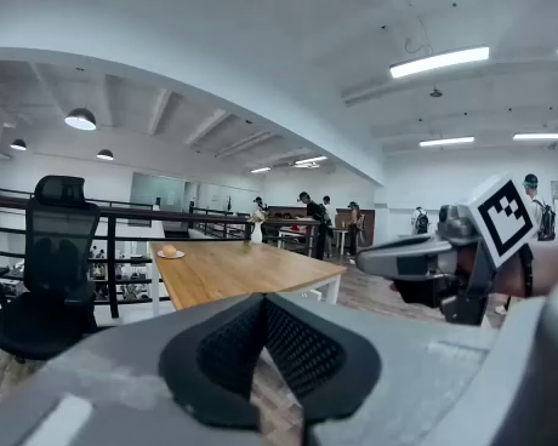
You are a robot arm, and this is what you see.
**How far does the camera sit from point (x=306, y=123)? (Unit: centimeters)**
236.6 cm

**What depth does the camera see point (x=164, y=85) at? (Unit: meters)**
1.156 m

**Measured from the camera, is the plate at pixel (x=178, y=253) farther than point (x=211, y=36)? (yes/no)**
No

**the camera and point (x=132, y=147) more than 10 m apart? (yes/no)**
No

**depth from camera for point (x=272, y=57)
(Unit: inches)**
73.5 in

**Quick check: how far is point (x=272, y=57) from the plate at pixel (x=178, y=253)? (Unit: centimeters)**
261.8 cm

